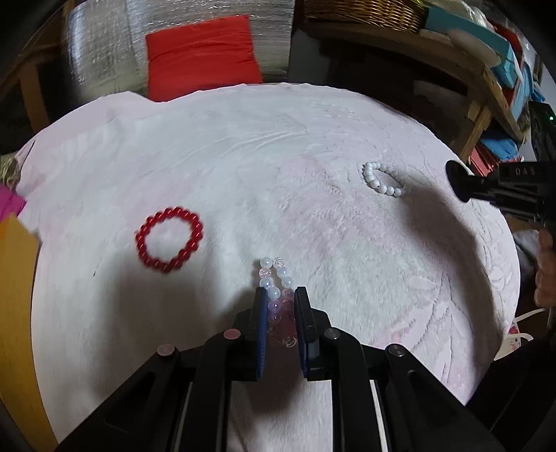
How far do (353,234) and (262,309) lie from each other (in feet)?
0.355

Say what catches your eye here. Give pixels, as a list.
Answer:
- red bracelet (169, 240)
- pink-and-white bead bracelet (276, 296)

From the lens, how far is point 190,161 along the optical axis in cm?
21.9

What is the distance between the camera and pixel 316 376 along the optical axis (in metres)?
0.064

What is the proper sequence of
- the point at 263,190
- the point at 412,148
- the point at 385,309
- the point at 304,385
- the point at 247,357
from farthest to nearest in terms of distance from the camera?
the point at 412,148, the point at 263,190, the point at 385,309, the point at 304,385, the point at 247,357

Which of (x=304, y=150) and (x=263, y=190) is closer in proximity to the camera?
(x=263, y=190)

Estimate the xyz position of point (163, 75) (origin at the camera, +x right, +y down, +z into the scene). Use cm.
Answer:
(-37.6, -53.6, 47.3)

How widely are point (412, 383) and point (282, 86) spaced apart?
1.990 feet

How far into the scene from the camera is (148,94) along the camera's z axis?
1.596 ft

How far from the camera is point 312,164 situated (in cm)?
22.1

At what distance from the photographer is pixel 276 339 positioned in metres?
0.111

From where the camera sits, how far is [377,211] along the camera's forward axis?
18.8 cm

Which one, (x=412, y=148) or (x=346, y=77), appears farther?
(x=346, y=77)

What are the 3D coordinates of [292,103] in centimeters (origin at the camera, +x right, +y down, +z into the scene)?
(2.9, -26.2, 35.5)

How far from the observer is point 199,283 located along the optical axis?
13.8 centimetres

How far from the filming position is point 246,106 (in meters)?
0.337

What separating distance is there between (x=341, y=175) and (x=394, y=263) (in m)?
0.110

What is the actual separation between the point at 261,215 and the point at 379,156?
0.658 ft
